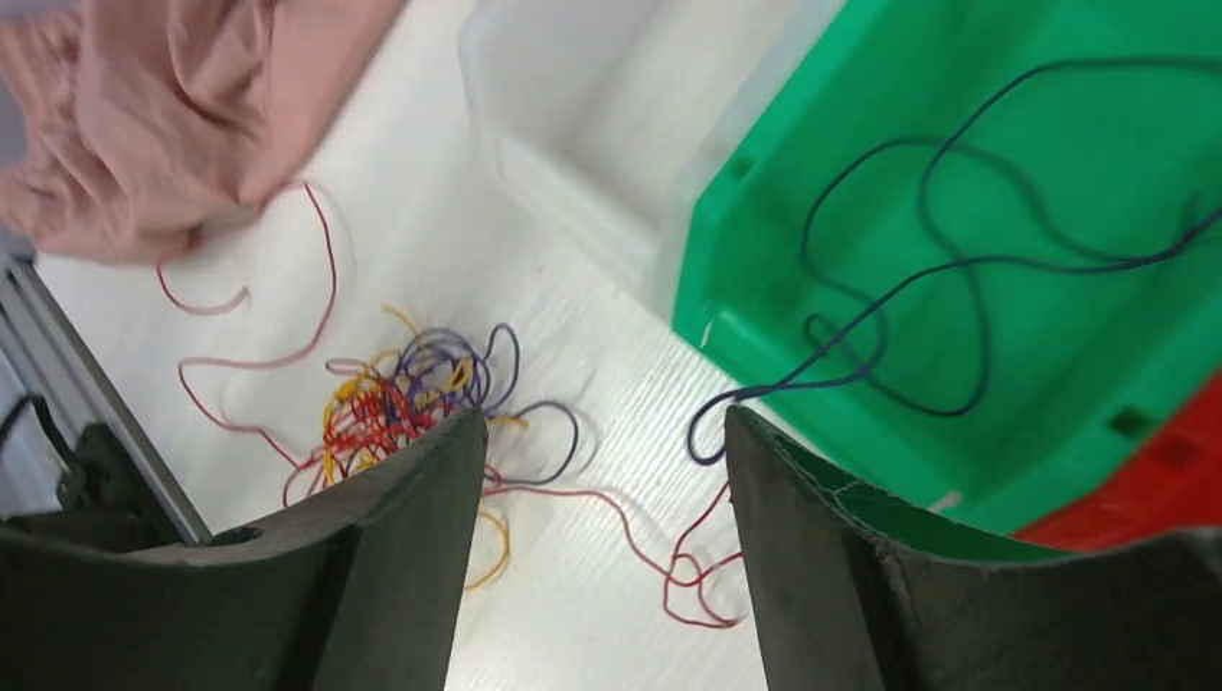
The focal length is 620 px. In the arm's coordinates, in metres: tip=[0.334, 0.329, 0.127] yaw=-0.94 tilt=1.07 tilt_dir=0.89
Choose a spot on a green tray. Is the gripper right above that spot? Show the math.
Green tray: at (1105, 121)
Spot straight below the gripper: (725, 421)
Error right in the image ≈ 0.131 m
Error up in the image ≈ 0.098 m
Image right, in the arm's axes = (cos(yaw), sin(yaw)) = (cos(-0.94), sin(-0.94)) = (0.590, -0.808)
Image up, in the arm's axes = (-sin(yaw), cos(yaw)) = (0.808, 0.590)
Move = error right · image right + error up · image up = 0.131 · (0.590, -0.808) + 0.098 · (0.808, 0.590) = (0.156, -0.048) m
Goal = tip + move = (0.334, 0.329) + (0.156, -0.048) = (0.490, 0.281) m
Distance to move = √(0.156² + (-0.048)²) = 0.163 m
Lined up (within 0.02 m)? 0.163 ≥ 0.02, so no
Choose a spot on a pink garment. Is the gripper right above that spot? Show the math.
Pink garment: at (180, 94)
Spot straight below the gripper: (725, 421)
Error right in the image ≈ -0.322 m
Error up in the image ≈ 0.197 m
Image right, in the arm's axes = (cos(yaw), sin(yaw)) = (cos(-0.94), sin(-0.94)) = (0.590, -0.808)
Image up, in the arm's axes = (-sin(yaw), cos(yaw)) = (0.808, 0.590)
Move = error right · image right + error up · image up = -0.322 · (0.590, -0.808) + 0.197 · (0.808, 0.590) = (-0.031, 0.376) m
Goal = tip + move = (0.334, 0.329) + (-0.031, 0.376) = (0.303, 0.705) m
Distance to move = √((-0.031)² + 0.376²) = 0.377 m
Lined up (within 0.02 m)? 0.377 ≥ 0.02, so no
